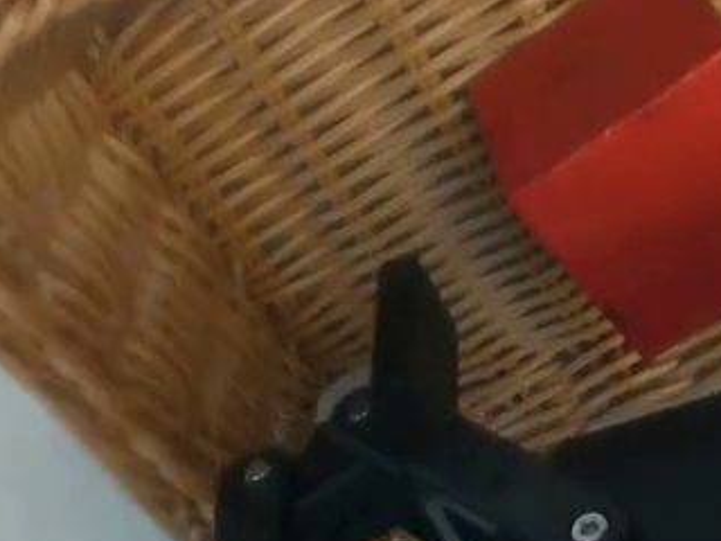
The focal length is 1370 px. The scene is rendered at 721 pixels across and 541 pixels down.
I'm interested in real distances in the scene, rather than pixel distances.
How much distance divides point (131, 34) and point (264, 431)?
0.298 feet

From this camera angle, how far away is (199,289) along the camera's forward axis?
30.4 centimetres

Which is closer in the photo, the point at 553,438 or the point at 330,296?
the point at 330,296

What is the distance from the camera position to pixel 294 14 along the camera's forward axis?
11.08 inches

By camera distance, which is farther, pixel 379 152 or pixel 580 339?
pixel 580 339

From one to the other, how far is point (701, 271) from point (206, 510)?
0.11 meters

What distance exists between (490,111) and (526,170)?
27 mm

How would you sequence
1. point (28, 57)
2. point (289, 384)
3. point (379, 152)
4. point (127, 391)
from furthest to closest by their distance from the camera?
point (289, 384)
point (379, 152)
point (127, 391)
point (28, 57)

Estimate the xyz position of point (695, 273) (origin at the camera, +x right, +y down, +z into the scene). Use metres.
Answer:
(0.064, 0.000, 0.260)

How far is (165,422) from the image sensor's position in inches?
11.15

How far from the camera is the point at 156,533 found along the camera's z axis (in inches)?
14.82

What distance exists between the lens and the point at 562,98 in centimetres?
26.1

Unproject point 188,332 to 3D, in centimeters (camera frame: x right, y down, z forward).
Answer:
(-3.7, 1.3, 29.7)

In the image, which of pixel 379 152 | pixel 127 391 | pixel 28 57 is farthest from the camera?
pixel 379 152

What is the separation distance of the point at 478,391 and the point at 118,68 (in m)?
0.12

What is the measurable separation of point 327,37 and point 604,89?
6.2 centimetres

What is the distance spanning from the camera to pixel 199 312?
302mm

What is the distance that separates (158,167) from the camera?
299 mm

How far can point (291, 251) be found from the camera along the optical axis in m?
0.31

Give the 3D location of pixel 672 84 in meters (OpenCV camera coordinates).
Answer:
(0.055, -0.033, 0.240)

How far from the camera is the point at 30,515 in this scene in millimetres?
369

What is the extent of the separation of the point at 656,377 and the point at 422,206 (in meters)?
0.07

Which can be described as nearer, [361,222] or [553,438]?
[361,222]
